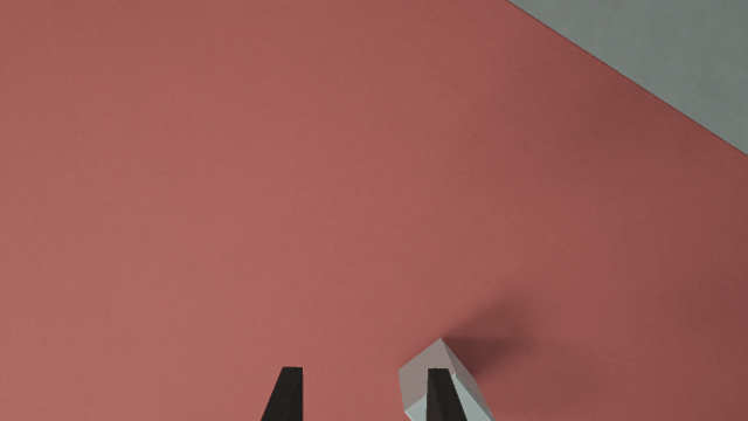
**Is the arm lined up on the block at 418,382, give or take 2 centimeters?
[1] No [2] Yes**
1

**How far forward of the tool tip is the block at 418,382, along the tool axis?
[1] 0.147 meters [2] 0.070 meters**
2

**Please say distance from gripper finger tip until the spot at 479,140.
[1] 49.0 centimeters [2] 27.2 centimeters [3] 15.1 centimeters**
3

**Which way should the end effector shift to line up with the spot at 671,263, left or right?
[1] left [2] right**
2

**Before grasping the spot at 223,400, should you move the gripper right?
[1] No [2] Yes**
1

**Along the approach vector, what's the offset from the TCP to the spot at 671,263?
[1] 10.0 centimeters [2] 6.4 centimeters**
1

